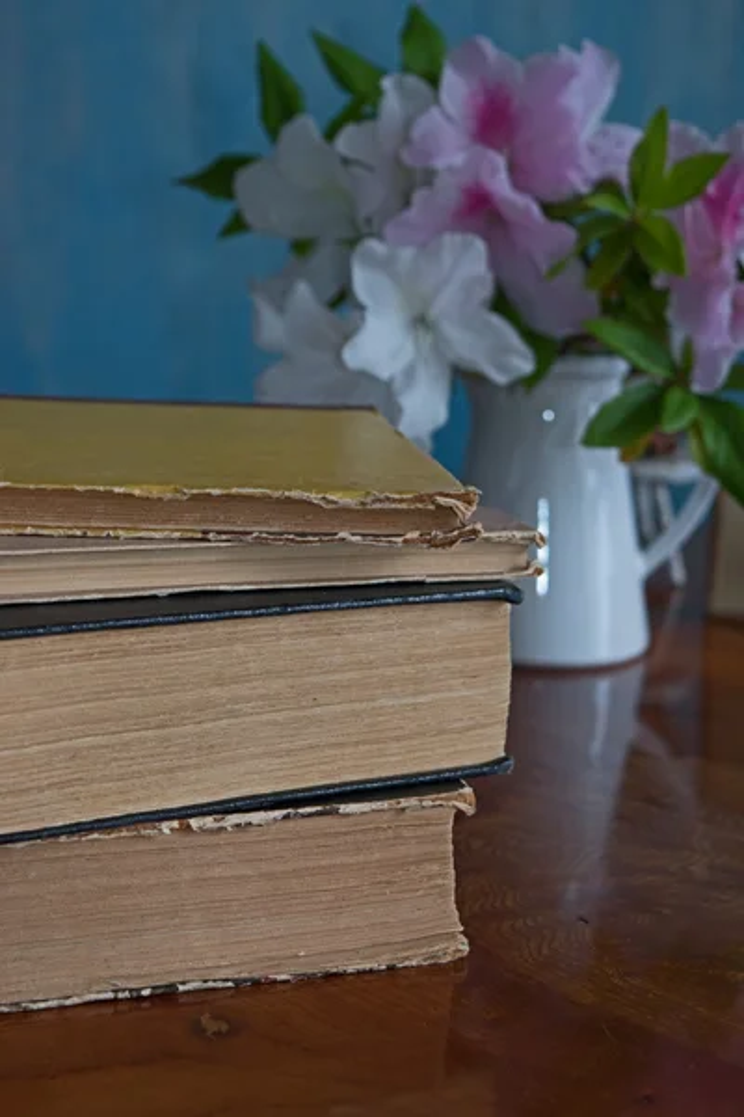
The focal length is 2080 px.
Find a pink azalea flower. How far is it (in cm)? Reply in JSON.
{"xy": [519, 114], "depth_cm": 99.3}
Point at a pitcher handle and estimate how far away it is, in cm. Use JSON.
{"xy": [681, 525], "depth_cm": 113.5}
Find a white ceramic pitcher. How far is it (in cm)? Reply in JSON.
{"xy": [570, 516], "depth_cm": 106.6}
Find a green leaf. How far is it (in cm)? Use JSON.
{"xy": [650, 159], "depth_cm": 95.8}
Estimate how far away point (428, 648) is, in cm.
73.2
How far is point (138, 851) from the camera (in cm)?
71.9
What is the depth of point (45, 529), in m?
0.686
